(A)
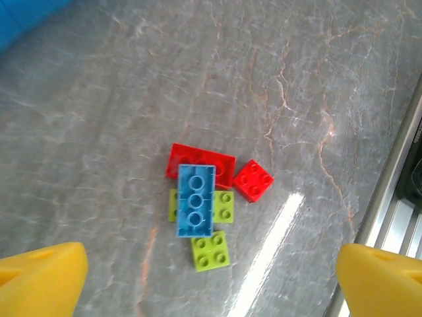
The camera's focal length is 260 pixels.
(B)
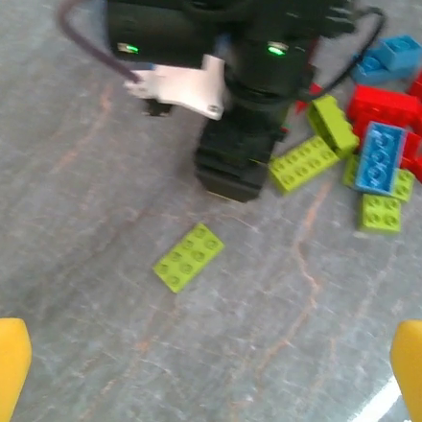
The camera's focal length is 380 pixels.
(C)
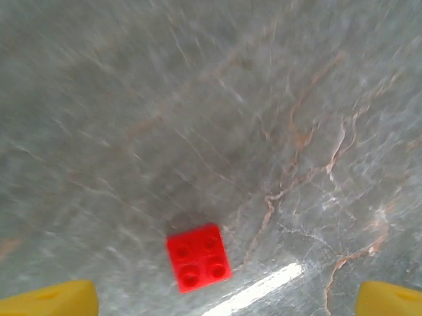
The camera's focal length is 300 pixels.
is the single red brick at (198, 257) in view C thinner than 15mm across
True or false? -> False
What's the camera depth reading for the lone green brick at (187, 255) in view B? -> The camera is 353mm from the lone green brick at (187, 255) in view B.
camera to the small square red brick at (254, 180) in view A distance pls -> Estimated at 261mm.
